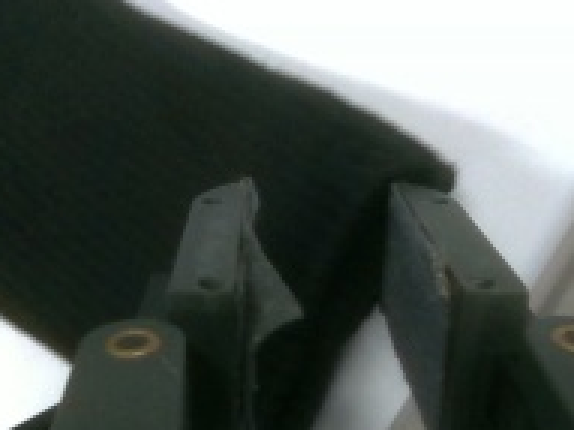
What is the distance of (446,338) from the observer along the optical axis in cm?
7.3

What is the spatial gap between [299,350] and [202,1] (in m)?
0.085

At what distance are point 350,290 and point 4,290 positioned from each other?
0.075 metres

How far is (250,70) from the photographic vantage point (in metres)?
0.140

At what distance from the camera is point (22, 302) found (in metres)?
0.133

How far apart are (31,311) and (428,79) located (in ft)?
0.304

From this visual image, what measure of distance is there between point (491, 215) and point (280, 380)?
0.051 metres

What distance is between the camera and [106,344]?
0.223 feet

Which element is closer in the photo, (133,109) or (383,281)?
(383,281)

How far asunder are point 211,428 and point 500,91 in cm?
8.7

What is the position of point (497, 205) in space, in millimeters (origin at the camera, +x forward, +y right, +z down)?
(124, 39, -2)

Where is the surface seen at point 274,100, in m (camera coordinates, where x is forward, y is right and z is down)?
(0.133, -0.003, -0.023)

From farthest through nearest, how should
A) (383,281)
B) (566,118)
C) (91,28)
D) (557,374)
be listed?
(91,28) > (566,118) > (383,281) > (557,374)

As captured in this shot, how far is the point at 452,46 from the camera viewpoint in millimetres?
130

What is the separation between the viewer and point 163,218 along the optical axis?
123mm

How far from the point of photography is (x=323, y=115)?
0.128m

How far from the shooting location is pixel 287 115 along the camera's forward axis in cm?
12.6

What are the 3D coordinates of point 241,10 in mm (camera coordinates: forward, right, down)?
(144, -10, -46)

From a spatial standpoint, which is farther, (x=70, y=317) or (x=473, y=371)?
(x=70, y=317)

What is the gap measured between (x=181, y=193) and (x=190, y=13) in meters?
0.049

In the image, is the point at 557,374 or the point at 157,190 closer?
the point at 557,374

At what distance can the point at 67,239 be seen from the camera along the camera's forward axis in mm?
130

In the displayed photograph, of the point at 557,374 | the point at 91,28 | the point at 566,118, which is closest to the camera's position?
the point at 557,374
